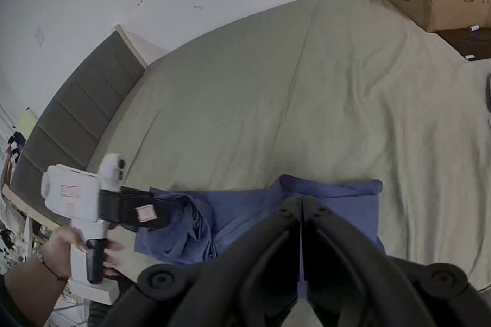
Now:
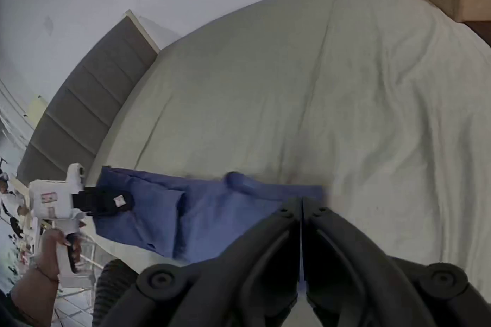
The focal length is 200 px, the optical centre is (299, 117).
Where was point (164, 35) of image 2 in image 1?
[152, 50]
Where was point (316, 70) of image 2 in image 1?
[292, 84]
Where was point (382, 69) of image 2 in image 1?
[352, 82]
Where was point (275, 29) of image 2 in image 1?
[257, 45]
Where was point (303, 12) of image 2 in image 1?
[283, 29]
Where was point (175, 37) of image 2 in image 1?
[162, 53]
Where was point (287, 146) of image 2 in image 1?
[264, 155]
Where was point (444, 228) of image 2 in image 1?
[409, 225]
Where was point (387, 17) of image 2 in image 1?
[360, 31]
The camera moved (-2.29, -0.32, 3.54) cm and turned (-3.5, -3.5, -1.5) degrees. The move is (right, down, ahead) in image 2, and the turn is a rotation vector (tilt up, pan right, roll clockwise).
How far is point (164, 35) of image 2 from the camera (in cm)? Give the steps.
In image 1: (152, 50)
Lens distortion: too large to triangulate
Depth ≈ 105.4 cm
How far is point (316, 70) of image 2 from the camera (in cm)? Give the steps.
In image 1: (292, 84)
Lens distortion: small
Without the rotation = (292, 84) rotated by (3.5, 3.5, 1.5) degrees = (305, 71)
Disparity in x = 305 - 316 = -11 px
Pixels from centre = 305 - 299 = 6 px
Depth = (focal length * move right - pixels from centre * move ahead) / disparity = (200 * (-2.29) - 6 * 3.54) / (-11) = (-458 - 21.24) / (-11) = -479.24 / (-11) = 43.6 cm
